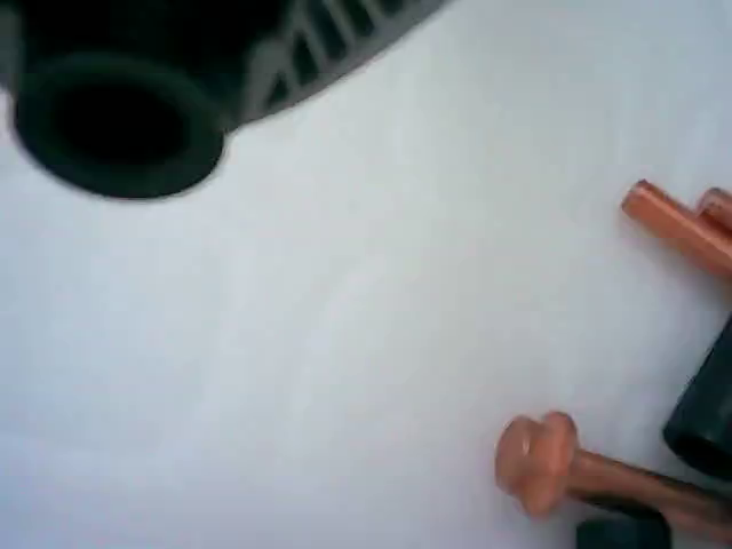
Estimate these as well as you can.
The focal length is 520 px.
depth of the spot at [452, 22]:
216 millimetres
